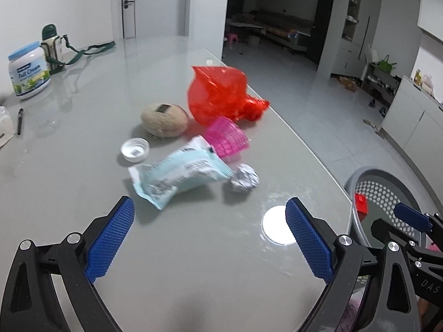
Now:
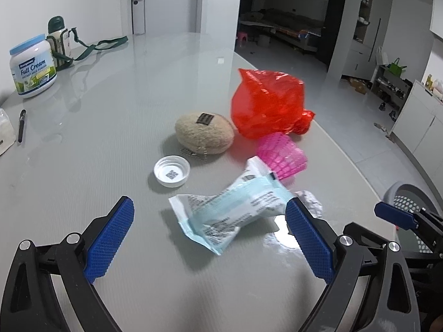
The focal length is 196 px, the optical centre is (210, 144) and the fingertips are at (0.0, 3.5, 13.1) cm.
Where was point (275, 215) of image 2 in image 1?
[210, 180]
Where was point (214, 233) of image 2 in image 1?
[157, 192]
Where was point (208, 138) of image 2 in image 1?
[164, 123]
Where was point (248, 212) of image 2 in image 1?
[182, 174]
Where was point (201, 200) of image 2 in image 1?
[149, 166]
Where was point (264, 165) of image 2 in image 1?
[205, 141]
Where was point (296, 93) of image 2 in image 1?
[239, 83]
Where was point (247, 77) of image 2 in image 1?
[198, 72]
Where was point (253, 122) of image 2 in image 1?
[203, 109]
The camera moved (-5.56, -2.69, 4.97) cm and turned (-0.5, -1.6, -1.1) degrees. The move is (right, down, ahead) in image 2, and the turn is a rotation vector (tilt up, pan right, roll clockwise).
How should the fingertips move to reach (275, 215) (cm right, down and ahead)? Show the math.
Match in image 1: (210, 180)
Lens distortion: too large to triangulate
Depth by eye ≈ 16.6 cm
Right of the camera ≈ 6.1 cm
Down from the camera ≈ 6.5 cm
From the fingertips = (right, down, depth) − fingertips = (6.1, 6.5, 16.6) − (0.0, 3.5, 13.1) = (6.1, 3.0, 3.5) cm
Between the fingers? no
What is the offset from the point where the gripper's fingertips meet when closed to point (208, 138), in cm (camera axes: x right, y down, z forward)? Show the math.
Match in image 1: (164, 123)
Lens distortion: small
Corrected for the turn = (164, 123) rotated by (0.5, 1.6, 1.1) degrees = (170, 121)
Disparity in x = 170 − 208 = -38 px
Pixels from centre = 170 − 210 = -40 px
Depth = (focal length × move right − pixels from centre × move ahead) / disparity = (196 × (-5.56) − (-40) × 4.97) / (-38) = (-1089.76 − (-198.8)) / (-38) = -890.96 / (-38) = 23.4 cm
Right of the camera = (x − centre x) × depth / focal length = (208 − 210) × 23.4 / 196 = -0.2 cm
Down from the camera = (y − centre y) × depth / focal length = (138 − 144) × 23.4 / 196 = -0.7 cm
From the fingertips = (right, down, depth) − fingertips = (-0.2, -0.7, 23.4) − (0.0, 3.5, 13.1) = (-0.2, -4.2, 10.3) cm
Between the fingers? no
